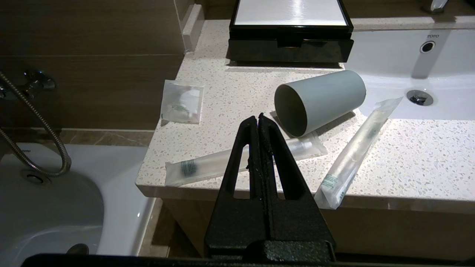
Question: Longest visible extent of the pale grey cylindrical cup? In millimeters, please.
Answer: 127 millimetres.

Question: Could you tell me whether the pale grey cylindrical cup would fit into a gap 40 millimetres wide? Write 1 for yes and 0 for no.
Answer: 0

